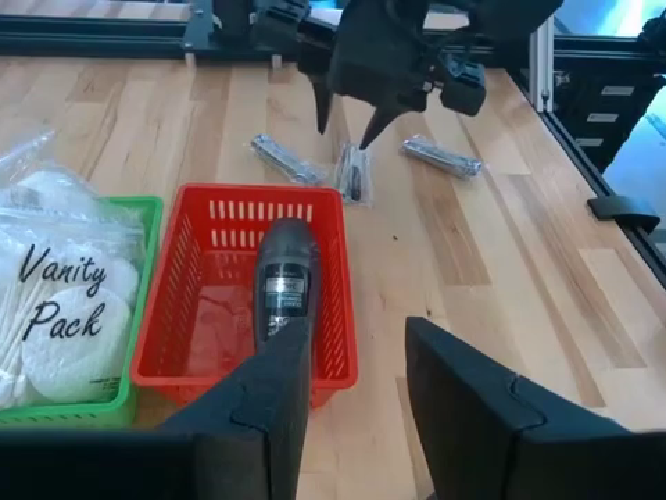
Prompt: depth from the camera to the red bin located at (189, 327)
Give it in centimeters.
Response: About 29.8 centimetres.

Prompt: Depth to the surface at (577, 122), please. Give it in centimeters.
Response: About 66.5 centimetres.

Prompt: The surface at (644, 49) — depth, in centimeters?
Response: About 63.0 centimetres.

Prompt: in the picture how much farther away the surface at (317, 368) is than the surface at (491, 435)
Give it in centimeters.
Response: About 22.1 centimetres.

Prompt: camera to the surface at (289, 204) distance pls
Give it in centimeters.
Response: About 32.9 centimetres.

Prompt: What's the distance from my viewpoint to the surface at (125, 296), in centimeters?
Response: About 24.5 centimetres.

